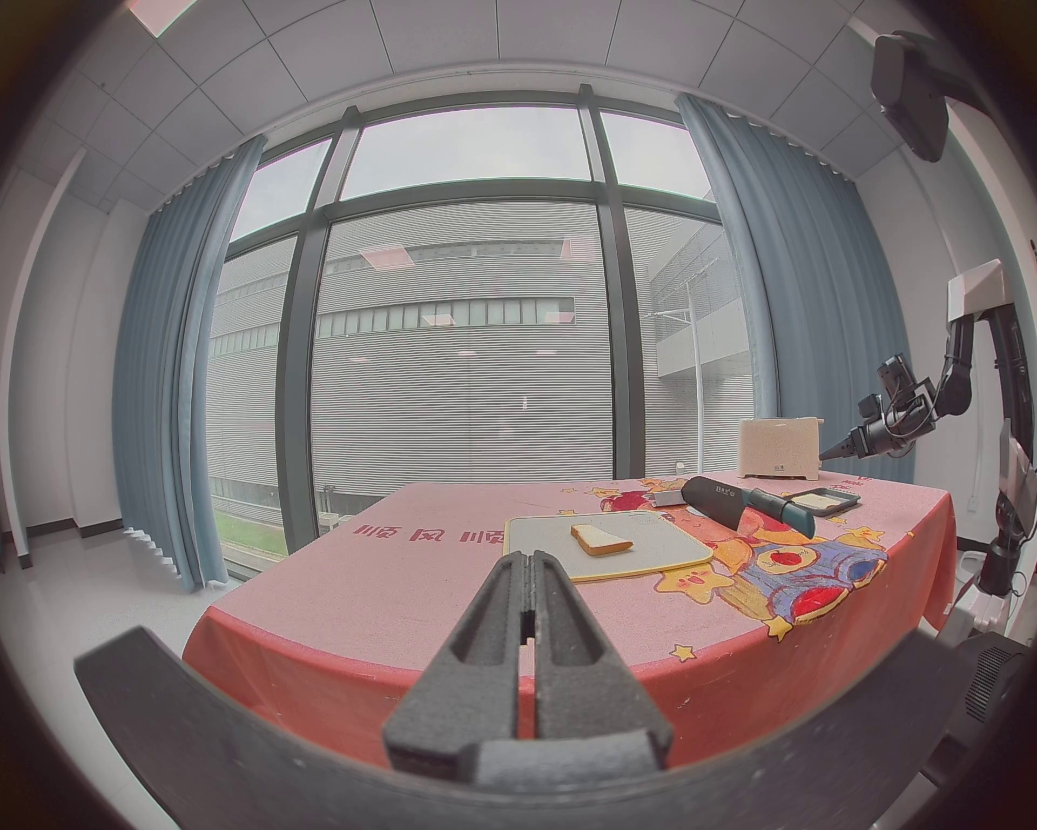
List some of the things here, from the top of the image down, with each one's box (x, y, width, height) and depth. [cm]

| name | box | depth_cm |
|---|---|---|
| white cutting board | [504, 511, 208, 72] | 32.4 |
| bread slice | [571, 524, 62, 32] | 32.6 |

